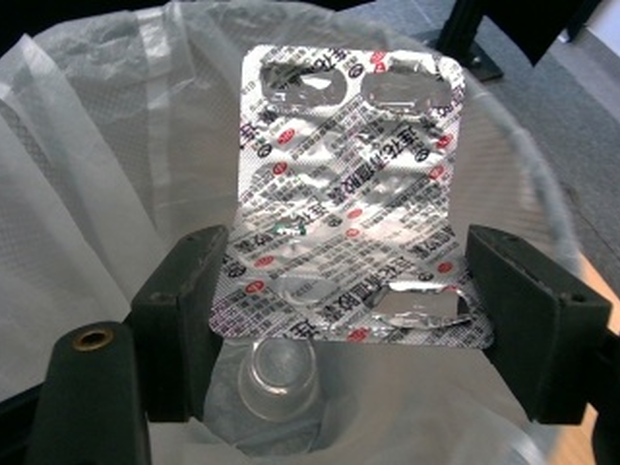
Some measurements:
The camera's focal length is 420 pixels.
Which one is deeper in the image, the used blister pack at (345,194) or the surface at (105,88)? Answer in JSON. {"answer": "surface at (105,88)"}
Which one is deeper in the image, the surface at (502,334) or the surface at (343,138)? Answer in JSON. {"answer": "surface at (343,138)"}
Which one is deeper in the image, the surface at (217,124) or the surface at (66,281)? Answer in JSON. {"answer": "surface at (217,124)"}
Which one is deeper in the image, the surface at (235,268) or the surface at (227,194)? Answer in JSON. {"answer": "surface at (227,194)"}
